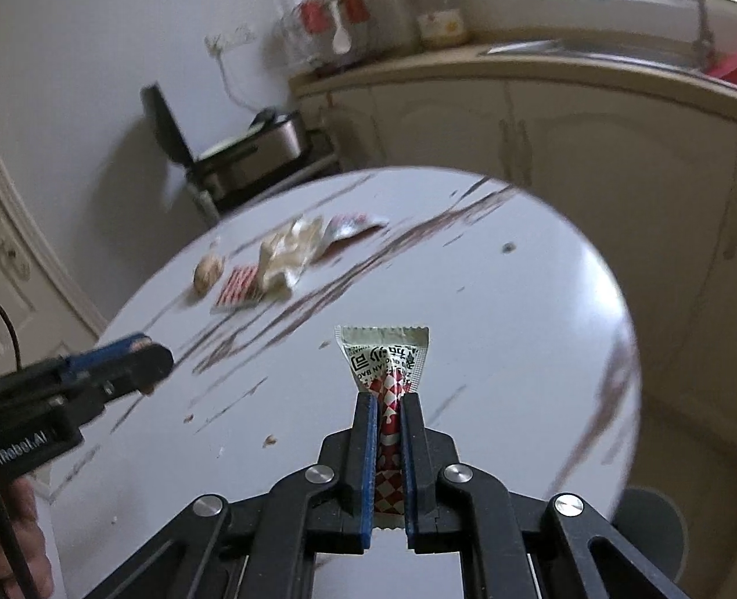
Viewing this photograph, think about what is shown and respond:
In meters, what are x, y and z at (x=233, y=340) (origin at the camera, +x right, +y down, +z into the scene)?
(-0.119, 0.035, 0.299)

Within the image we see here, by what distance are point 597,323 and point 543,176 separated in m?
0.55

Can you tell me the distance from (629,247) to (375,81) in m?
0.73

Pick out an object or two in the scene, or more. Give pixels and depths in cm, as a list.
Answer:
- table (532, 347): 19.9 cm
- red-and-white checked sachet (387, 362): 13.5 cm

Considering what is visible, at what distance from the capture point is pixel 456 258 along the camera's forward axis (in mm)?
283

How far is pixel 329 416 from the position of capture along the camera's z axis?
21.1 cm

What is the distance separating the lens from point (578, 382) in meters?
0.17

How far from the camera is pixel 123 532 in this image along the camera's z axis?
0.18 m

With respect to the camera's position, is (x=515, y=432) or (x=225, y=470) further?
(x=225, y=470)

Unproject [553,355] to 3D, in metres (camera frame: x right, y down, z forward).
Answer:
(0.109, 0.033, 0.190)

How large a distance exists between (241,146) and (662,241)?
1020 millimetres

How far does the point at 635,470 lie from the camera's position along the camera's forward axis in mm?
627

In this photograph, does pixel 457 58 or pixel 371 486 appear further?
pixel 457 58

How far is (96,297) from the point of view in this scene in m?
1.03

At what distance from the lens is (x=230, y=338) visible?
0.30 meters

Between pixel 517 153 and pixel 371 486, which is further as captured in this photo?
pixel 517 153

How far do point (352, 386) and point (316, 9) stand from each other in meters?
1.28

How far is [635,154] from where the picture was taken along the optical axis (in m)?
0.43
